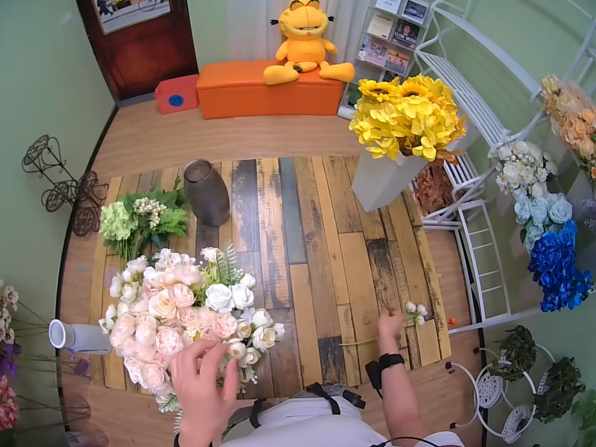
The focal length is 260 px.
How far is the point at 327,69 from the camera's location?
5.304 feet

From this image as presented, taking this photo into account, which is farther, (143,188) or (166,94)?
(166,94)

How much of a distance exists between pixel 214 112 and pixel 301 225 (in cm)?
144.8

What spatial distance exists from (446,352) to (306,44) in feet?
6.578

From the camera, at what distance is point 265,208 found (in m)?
0.828

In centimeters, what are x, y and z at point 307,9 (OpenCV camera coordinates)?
(7.4, -149.5, 131.7)

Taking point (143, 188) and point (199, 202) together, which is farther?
point (143, 188)

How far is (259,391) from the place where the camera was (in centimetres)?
58.3

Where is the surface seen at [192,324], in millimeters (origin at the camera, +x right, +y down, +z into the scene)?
(-147, 139, 313)

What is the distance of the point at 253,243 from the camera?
0.774 metres

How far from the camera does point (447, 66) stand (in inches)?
48.20

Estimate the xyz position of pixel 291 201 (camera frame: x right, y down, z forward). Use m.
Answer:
(-0.021, -0.074, 0.848)

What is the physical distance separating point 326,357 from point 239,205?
1.791ft

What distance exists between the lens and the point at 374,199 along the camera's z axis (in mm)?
771

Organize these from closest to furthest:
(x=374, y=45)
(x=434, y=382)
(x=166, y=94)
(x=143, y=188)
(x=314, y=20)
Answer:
(x=143, y=188) → (x=434, y=382) → (x=314, y=20) → (x=374, y=45) → (x=166, y=94)

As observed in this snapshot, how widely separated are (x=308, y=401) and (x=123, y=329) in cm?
36.4

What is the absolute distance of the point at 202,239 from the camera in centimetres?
76.6

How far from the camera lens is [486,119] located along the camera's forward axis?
3.388 feet

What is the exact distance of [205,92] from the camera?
5.399 feet

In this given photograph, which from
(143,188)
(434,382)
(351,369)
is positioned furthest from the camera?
(434,382)

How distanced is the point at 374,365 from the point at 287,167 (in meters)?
0.696

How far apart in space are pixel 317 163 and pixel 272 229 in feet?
0.999

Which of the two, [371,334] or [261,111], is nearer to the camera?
[371,334]
